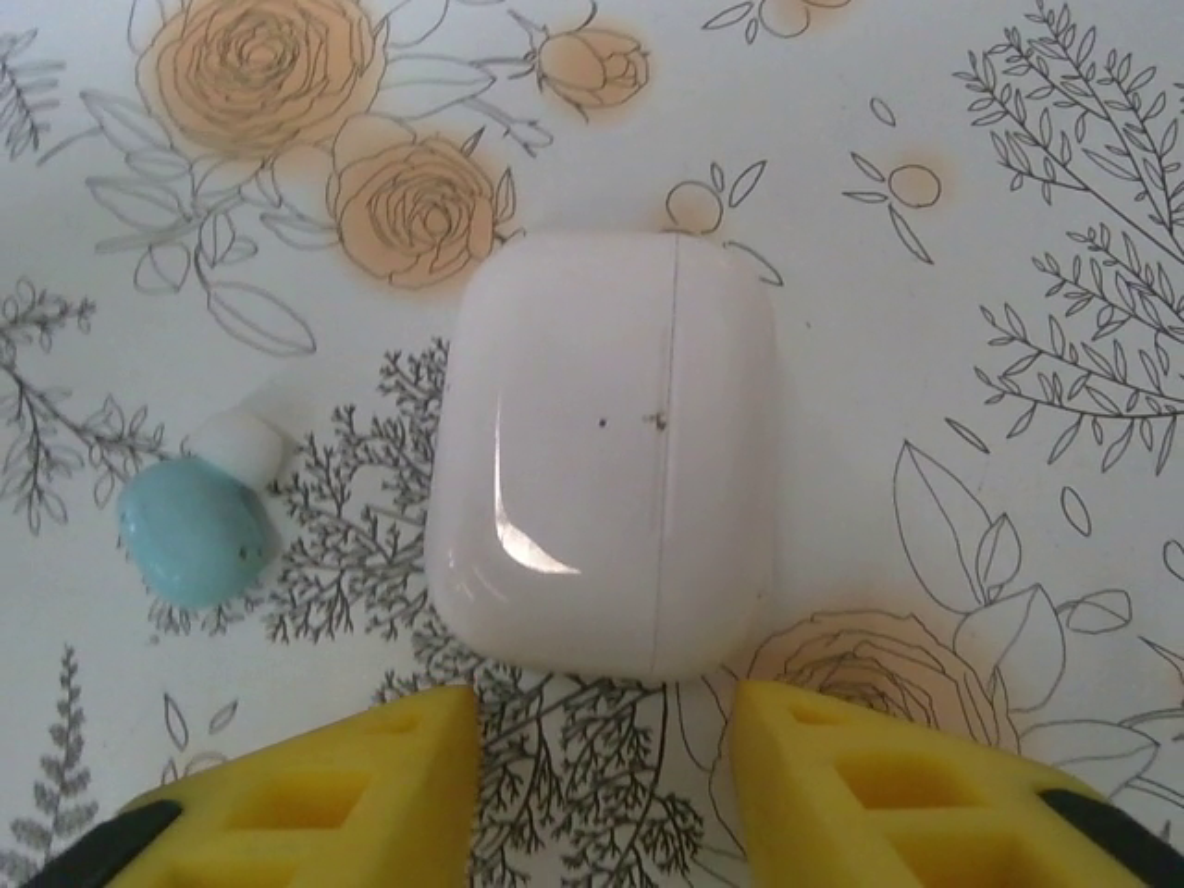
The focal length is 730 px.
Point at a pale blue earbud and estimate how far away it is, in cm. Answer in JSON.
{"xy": [195, 537], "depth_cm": 9.4}
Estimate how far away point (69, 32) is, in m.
0.127
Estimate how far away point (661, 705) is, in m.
0.101
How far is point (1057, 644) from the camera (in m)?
0.103
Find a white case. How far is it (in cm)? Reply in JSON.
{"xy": [600, 454], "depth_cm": 8.9}
